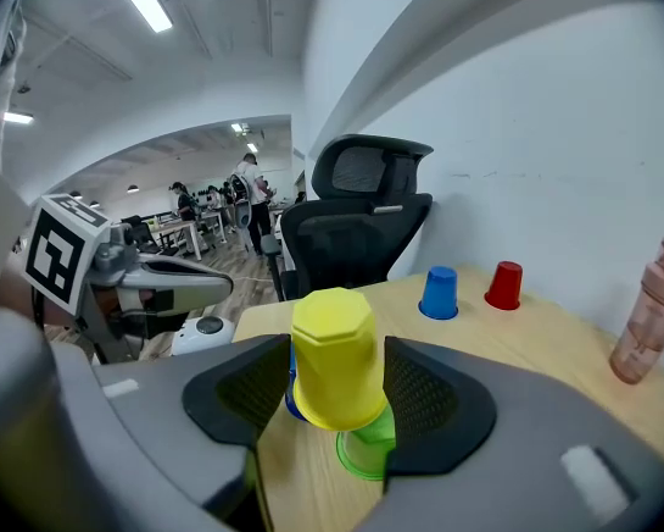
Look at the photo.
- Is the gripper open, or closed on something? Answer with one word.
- Closed
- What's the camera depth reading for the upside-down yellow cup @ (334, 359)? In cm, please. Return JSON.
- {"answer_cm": 8.7}
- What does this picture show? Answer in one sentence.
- A gripper holds an upside-down yellow cup over a wooden table with blue, red and green cups on it, in a large white-walled room.
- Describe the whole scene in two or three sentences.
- In the foreground, a gray gripper with black fingertips holds a yellow cup above a light wooden table, where blue, red and green cups and a pinkish bottle also stand. Behind the table is a black mesh office chair next to a white wall, and to the left is another device carrying a black-and-white square marker. In the background, several people stand near desks in a brightly lit room.
